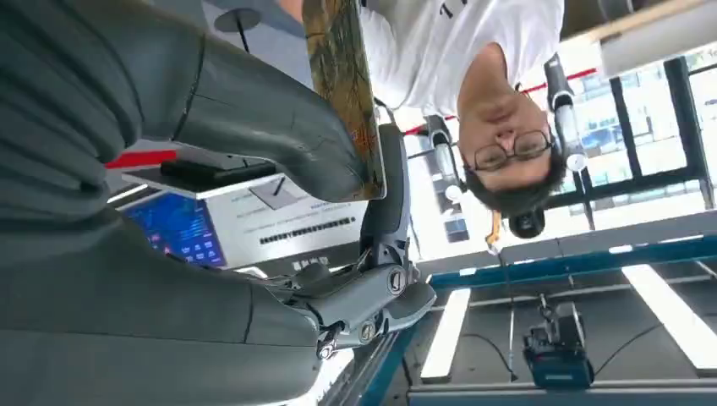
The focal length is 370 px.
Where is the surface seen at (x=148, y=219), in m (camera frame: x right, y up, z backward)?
(-3.679, -0.249, -6.345)

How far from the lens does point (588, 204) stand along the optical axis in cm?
414.8

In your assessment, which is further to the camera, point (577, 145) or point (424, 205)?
point (424, 205)

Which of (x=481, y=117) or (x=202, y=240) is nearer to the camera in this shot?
(x=481, y=117)

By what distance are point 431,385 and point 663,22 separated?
8.550ft

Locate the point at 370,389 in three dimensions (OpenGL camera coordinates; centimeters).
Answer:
(8.1, -128.9, -254.7)

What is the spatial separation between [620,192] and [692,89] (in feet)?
3.929

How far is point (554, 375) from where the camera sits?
5.732 feet

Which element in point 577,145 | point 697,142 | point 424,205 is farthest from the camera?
point 424,205

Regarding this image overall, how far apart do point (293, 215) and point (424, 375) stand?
380.1 centimetres

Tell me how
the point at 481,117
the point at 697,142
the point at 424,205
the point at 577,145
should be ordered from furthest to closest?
1. the point at 424,205
2. the point at 697,142
3. the point at 577,145
4. the point at 481,117

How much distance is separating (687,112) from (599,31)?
100.93 inches

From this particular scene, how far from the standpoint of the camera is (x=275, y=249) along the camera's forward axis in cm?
607.0

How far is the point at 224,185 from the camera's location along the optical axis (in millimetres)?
1035

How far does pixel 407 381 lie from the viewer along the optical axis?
2.855 metres

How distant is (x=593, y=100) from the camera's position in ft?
12.851

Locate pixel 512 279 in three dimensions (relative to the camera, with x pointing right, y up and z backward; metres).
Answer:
(1.516, -0.735, -3.601)

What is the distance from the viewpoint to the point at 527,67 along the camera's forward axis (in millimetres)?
793

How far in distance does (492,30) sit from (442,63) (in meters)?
0.120

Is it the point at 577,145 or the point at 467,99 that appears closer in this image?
the point at 467,99

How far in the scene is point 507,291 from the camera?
362.1 cm

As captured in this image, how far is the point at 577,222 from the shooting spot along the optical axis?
4.232 metres

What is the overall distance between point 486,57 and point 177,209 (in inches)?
248.21
